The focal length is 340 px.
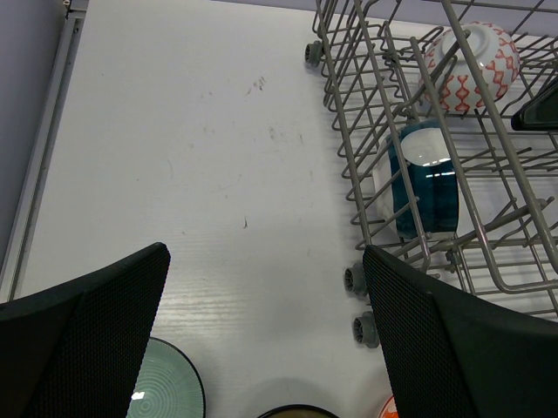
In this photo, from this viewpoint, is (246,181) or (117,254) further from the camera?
(246,181)

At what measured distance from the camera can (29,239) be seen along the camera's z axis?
35.4 cm

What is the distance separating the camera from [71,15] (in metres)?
0.502

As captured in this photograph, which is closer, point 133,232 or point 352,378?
point 352,378

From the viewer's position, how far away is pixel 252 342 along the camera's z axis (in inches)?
13.45

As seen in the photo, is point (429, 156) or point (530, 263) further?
point (530, 263)

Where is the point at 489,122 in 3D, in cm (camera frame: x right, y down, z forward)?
(32.4, -13.7, 51.7)

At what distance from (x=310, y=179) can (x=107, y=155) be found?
0.246 metres

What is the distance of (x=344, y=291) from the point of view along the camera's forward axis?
0.378 metres

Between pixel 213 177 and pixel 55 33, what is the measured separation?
33.3 centimetres

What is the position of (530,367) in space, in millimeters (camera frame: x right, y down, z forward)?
(39, 24, 52)

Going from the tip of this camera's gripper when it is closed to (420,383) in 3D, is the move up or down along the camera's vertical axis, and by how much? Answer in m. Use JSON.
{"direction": "down", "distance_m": 0.028}

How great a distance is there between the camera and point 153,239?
36.8 centimetres

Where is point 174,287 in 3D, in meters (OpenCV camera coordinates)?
(-0.106, 0.079, 0.352)

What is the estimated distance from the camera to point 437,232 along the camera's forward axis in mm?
291

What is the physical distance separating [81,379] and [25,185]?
1.288 ft

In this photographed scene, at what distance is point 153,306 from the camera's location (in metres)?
0.132

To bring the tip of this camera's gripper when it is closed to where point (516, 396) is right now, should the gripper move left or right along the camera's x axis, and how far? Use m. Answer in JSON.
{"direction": "right", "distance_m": 0.047}

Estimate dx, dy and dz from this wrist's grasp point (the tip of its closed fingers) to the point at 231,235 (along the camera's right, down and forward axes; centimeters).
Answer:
(-4.6, 1.0, 23.6)

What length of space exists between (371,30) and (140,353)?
1.995ft

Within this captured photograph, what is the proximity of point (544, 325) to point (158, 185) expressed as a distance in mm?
385

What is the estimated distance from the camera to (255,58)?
501 millimetres

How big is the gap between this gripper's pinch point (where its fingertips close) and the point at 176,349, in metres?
0.177

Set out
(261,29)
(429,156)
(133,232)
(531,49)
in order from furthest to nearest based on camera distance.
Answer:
(531,49) → (261,29) → (133,232) → (429,156)

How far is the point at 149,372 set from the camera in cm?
29.8

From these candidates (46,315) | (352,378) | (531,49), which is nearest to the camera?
(46,315)

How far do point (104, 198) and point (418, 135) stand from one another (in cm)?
33.0
